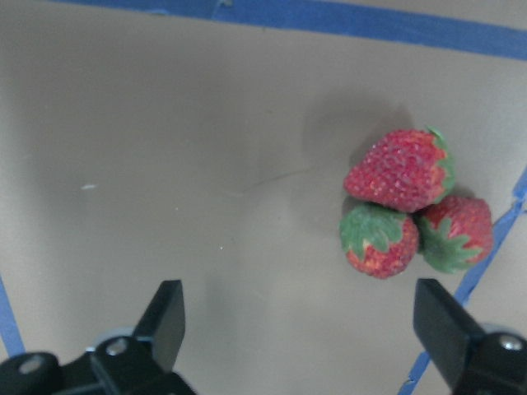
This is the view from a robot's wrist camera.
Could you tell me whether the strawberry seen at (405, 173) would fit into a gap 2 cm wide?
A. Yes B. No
B

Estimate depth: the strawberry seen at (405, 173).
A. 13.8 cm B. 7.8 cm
A

